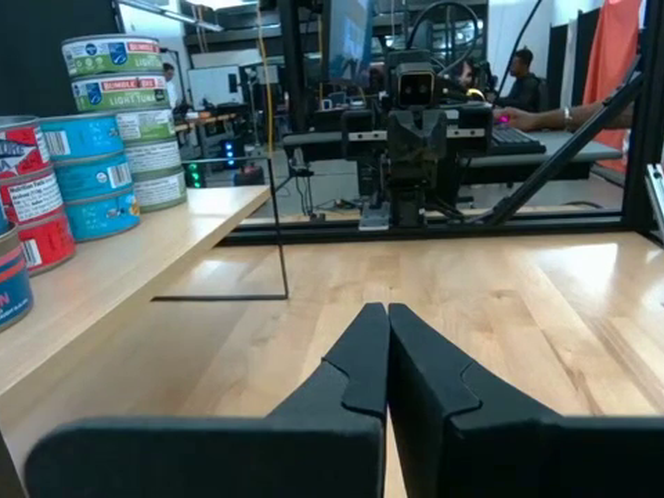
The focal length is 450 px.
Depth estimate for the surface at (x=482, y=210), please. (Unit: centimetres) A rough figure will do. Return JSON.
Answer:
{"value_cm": 85}
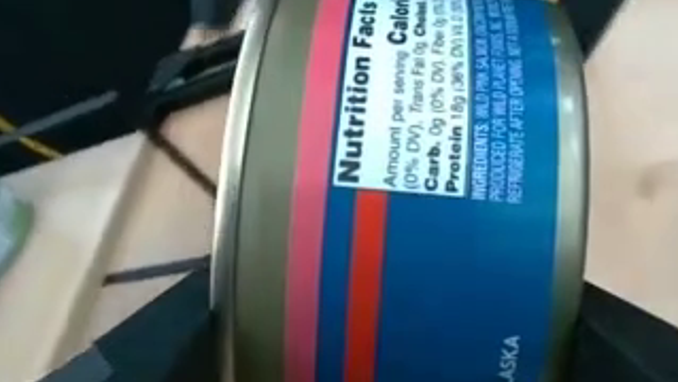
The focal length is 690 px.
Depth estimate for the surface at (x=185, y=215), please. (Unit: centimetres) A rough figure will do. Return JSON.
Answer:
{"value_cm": 62}
